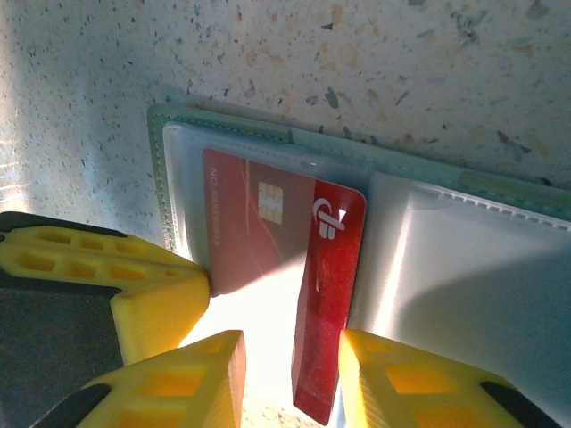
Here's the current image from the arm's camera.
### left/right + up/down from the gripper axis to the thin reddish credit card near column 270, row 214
0.6 cm to the left; 2.8 cm up

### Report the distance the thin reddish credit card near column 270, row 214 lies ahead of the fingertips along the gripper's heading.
2.3 cm

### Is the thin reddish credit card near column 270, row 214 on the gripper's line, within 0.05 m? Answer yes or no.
yes

